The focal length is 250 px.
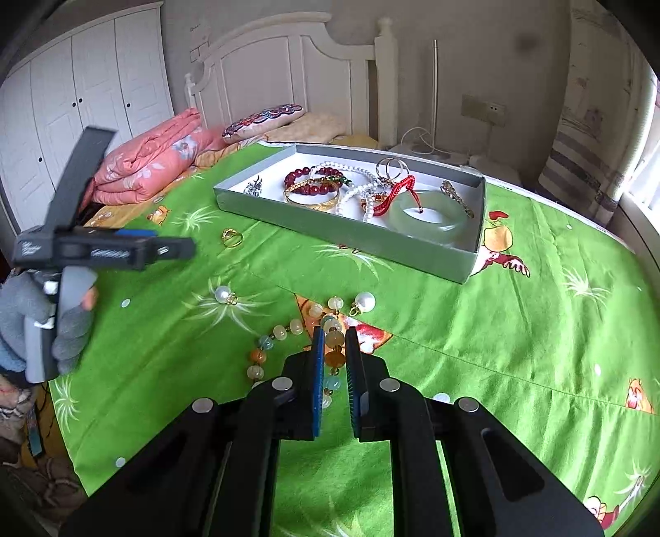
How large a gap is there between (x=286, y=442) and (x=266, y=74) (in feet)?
4.803

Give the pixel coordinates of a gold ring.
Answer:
(232, 238)

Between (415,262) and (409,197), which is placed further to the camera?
(409,197)

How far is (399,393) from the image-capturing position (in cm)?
6.7

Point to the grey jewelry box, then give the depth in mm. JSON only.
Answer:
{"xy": [330, 231], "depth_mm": 220}

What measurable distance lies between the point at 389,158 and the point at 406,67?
80.8cm

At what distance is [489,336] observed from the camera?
0.145 m

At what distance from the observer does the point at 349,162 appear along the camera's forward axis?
0.343 m

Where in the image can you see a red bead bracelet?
[315, 192]

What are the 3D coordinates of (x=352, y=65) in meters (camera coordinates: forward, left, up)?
(0.796, -0.086, 0.864)

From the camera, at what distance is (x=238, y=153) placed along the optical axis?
1.515ft

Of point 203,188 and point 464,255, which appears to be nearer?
point 464,255

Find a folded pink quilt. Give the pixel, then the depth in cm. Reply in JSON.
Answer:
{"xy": [140, 165], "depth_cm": 76.0}

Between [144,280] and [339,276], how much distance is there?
0.661 ft

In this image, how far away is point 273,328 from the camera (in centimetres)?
16.6

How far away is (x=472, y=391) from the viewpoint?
0.394 ft

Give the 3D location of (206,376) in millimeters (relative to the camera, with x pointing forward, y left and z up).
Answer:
(141, 81, -66)

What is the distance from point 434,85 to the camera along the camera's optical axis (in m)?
0.673

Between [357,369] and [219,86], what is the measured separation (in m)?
1.790

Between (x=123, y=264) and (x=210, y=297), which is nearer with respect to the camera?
(x=123, y=264)

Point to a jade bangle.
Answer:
[429, 219]

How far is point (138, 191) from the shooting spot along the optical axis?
791 mm
